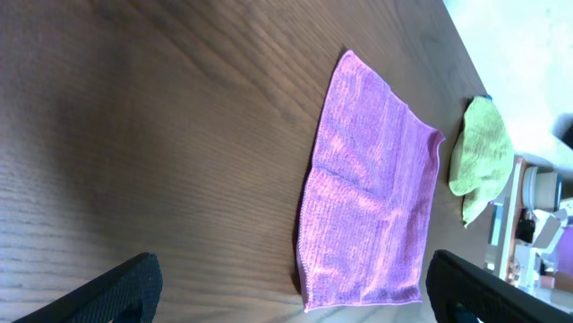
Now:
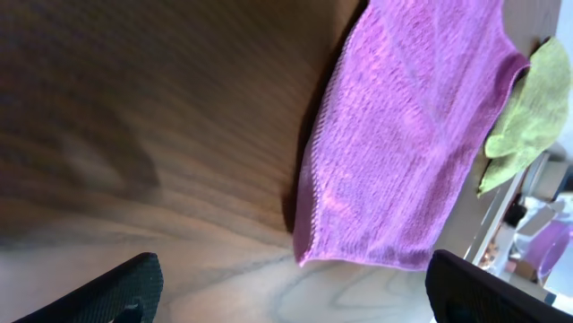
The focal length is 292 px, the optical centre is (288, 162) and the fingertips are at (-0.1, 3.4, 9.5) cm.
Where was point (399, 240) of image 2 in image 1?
[389, 282]
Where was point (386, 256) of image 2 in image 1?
[379, 296]
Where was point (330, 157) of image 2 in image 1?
[313, 244]
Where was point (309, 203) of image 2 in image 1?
[306, 275]
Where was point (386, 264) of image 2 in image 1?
[380, 303]
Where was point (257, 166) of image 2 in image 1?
[272, 262]
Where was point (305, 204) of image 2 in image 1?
[304, 276]
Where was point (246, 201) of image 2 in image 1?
[271, 282]
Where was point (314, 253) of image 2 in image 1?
[317, 304]
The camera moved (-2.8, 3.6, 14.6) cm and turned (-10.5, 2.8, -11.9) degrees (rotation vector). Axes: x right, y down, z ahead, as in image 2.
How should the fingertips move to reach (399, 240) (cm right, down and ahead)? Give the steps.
Same point in image 1: (389, 282)
Lens distortion: small
Corrected for the turn = (389, 282) rotated by (10.5, -2.8, 11.9) degrees = (348, 238)
Disparity in x = 348 - 399 = -51 px
Pixels from centre = 348 - 288 = 60 px
Depth = (focal length * move right - pixels from centre * move ahead) / disparity = (292 * (-2.8) - 60 * 14.6) / (-51) = (-817.6 - 876) / (-51) = -1693.6 / (-51) = 33.2 cm
Right of the camera = (x - centre x) * depth / focal length = (399 - 288) * 33.2 / 292 = 12.6 cm
Down from the camera = (y - centre y) * depth / focal length = (240 - 162) * 33.2 / 292 = 8.9 cm
From the fingertips = (right, down, depth) - fingertips = (12.6, 8.9, 33.2) - (-0.1, 3.4, 9.5) = (12.7, 5.5, 23.7) cm
Would the fingertips close on that exact spot? no
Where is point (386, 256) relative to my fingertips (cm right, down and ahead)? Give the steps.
Same point in image 1: (379, 296)
Lens distortion: small
Corrected for the turn = (379, 296) rotated by (10.5, -2.8, 11.9) degrees = (336, 248)
Disparity in x = 336 - 386 = -50 px
Pixels from centre = 336 - 288 = 48 px
Depth = (focal length * move right - pixels from centre * move ahead) / disparity = (292 * (-2.8) - 48 * 14.6) / (-50) = (-817.6 - 700.8) / (-50) = -1518.4 / (-50) = 30.4 cm
Right of the camera = (x - centre x) * depth / focal length = (386 - 288) * 30.4 / 292 = 10.2 cm
Down from the camera = (y - centre y) * depth / focal length = (256 - 162) * 30.4 / 292 = 9.8 cm
From the fingertips = (right, down, depth) - fingertips = (10.2, 9.8, 30.4) - (-0.1, 3.4, 9.5) = (10.3, 6.4, 20.9) cm
Would the fingertips close on that exact spot? no
